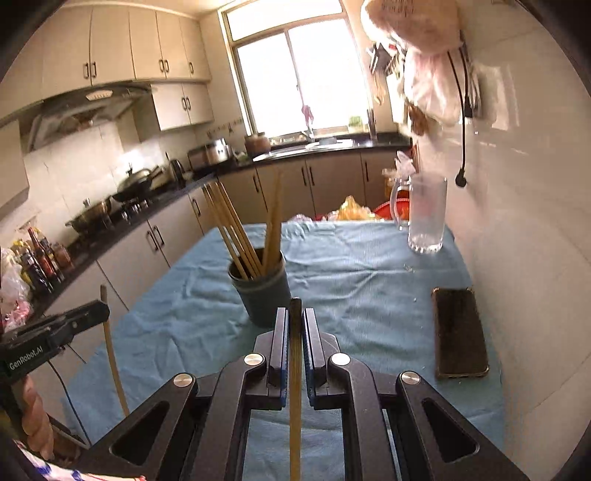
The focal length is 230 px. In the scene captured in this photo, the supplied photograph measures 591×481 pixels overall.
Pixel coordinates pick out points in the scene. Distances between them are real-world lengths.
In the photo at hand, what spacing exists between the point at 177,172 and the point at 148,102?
0.710 metres

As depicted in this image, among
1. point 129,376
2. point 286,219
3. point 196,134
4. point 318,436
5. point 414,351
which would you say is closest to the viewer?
point 318,436

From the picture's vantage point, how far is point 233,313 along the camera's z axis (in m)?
0.383

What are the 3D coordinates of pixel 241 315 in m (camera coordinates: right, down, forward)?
(-0.088, 0.103, 0.376)

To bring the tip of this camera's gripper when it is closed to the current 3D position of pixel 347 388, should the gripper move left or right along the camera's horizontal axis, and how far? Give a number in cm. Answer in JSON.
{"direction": "right", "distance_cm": 1.8}

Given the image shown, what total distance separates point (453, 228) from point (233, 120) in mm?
2061

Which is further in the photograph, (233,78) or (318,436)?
(233,78)

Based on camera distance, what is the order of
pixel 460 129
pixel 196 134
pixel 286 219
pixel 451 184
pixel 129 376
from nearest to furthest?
pixel 129 376 < pixel 460 129 < pixel 451 184 < pixel 286 219 < pixel 196 134

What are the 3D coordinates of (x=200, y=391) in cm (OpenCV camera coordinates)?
(-3.1, 4.6, 6.2)

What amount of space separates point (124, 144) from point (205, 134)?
3.055 feet

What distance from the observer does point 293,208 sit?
5.405 feet

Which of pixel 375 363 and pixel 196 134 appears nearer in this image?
pixel 375 363

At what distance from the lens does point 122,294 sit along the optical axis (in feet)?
2.983

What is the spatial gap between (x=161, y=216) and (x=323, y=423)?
52.57 inches

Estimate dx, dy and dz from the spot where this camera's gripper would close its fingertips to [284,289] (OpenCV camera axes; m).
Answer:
(-0.011, 0.013, 0.196)

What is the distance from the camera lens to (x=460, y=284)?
0.315m

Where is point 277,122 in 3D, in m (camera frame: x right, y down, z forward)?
(-0.135, -1.270, 1.903)

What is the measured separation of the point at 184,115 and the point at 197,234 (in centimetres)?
108.2

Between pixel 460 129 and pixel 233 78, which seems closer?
pixel 460 129

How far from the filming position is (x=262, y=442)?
0.620ft

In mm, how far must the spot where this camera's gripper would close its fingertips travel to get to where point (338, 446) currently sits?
176

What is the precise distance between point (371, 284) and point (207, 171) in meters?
1.712

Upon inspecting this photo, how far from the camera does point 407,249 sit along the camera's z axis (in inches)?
17.14

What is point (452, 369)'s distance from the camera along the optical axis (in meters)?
0.201

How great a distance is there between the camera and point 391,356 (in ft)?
0.838

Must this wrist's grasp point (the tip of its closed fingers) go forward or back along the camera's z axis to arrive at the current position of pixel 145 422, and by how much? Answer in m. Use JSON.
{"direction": "back", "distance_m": 0.086}

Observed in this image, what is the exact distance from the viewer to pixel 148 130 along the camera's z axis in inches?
52.59
